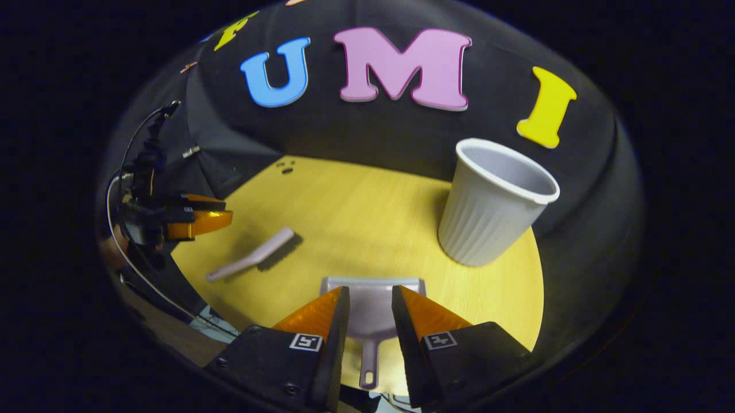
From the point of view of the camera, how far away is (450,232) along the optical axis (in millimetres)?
362

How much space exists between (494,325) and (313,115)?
2.339ft

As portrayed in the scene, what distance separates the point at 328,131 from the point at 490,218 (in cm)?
59.4

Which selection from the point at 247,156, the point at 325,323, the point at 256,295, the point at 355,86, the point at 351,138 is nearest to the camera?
the point at 325,323

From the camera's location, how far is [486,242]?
0.290 m

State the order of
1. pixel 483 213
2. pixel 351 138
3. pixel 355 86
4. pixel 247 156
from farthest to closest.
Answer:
pixel 247 156, pixel 351 138, pixel 355 86, pixel 483 213

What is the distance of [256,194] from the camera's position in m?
0.598

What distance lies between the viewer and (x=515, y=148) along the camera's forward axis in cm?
38.2

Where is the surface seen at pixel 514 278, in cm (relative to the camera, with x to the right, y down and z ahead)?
(36.3, 19.0, 31.8)

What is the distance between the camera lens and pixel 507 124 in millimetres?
339

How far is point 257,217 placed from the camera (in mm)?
498

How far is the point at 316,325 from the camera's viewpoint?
87mm

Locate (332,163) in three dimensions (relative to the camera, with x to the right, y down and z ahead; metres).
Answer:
(-0.157, -0.235, 0.759)

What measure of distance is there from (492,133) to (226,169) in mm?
1111

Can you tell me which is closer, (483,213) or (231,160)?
(483,213)

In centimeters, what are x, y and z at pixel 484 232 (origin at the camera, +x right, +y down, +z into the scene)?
(20.6, 4.3, 27.7)

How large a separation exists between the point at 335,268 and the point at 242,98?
2.800ft

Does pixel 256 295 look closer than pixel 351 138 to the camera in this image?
Yes

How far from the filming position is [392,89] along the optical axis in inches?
15.57

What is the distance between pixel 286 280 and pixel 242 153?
758 mm

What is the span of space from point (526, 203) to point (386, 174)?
529 millimetres

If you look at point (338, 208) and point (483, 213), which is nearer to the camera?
point (483, 213)

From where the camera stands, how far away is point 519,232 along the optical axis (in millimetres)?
244
